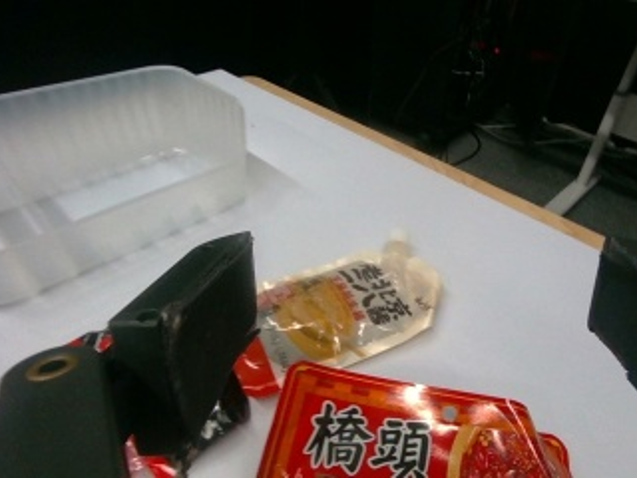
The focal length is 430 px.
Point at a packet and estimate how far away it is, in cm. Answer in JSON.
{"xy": [361, 425], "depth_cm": 23.4}
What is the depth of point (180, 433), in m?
0.067
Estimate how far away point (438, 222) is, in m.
0.416
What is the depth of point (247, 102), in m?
0.590
